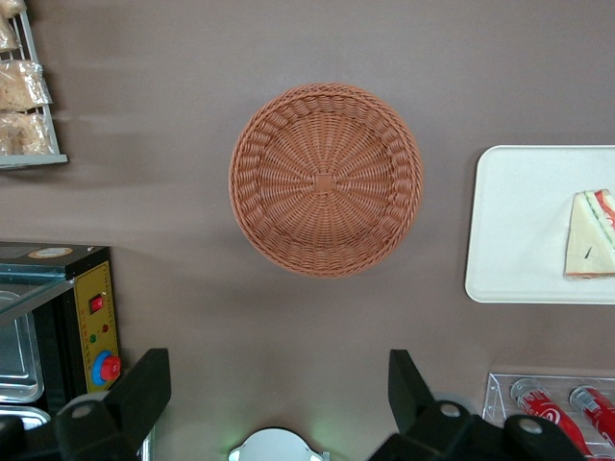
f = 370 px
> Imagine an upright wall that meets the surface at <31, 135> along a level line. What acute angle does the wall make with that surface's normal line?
6°
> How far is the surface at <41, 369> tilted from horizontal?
26°
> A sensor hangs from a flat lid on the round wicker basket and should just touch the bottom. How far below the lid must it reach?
47 mm
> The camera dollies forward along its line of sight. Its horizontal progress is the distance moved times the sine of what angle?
13°
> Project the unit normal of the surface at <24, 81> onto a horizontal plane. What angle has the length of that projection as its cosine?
87°
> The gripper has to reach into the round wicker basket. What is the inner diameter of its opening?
276 mm
